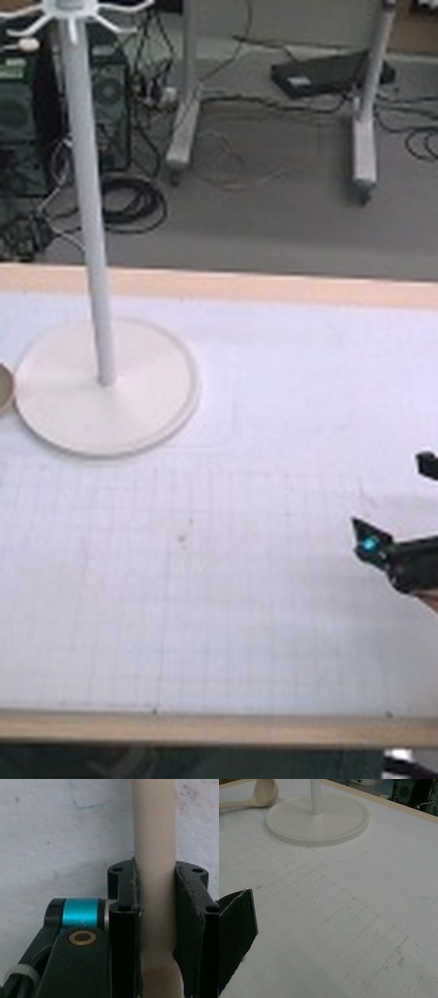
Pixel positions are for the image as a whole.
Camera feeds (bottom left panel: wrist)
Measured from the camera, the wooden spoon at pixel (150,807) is 9.7 centimetres away.
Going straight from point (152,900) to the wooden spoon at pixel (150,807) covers 2.8 centimetres.
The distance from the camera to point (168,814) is 9.6 centimetres.
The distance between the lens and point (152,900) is 9.6 centimetres.
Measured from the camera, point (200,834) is 12.1 centimetres away.
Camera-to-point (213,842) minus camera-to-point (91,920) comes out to 4.2 centimetres.
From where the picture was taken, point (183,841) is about 12.2 centimetres away.
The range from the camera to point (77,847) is 12.5 centimetres.
